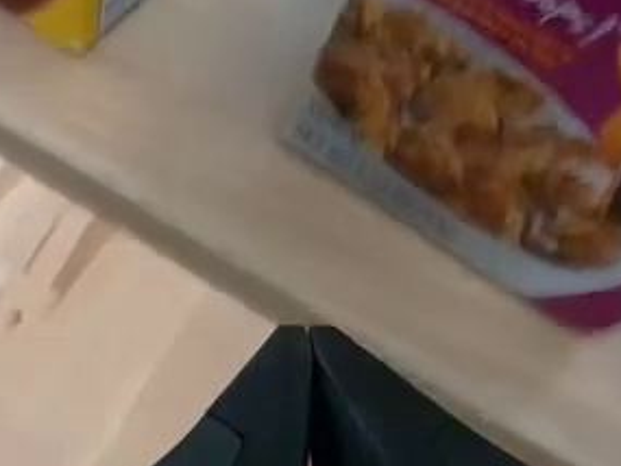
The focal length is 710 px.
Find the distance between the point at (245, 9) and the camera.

15.7 cm

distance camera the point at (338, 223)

13.8 cm

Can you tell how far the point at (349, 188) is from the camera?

14.1 cm

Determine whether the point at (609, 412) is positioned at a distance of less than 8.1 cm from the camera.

nope

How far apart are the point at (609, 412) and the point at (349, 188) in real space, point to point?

6.5 cm

